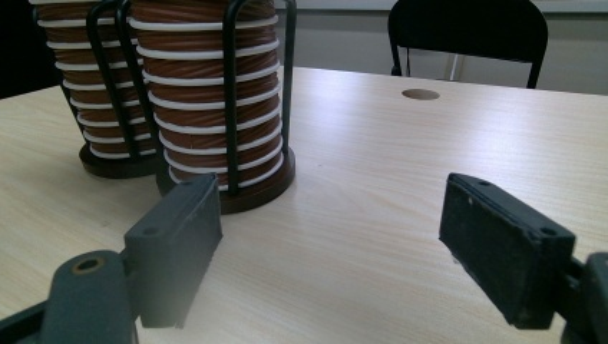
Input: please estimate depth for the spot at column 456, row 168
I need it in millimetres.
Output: 258 millimetres
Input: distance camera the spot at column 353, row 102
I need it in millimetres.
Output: 403 millimetres
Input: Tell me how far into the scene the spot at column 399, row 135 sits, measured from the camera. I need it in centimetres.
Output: 31.6 centimetres
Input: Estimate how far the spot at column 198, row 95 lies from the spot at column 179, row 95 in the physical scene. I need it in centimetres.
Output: 1.1 centimetres
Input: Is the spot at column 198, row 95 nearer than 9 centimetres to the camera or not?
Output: no
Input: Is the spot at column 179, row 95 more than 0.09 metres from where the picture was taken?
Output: yes
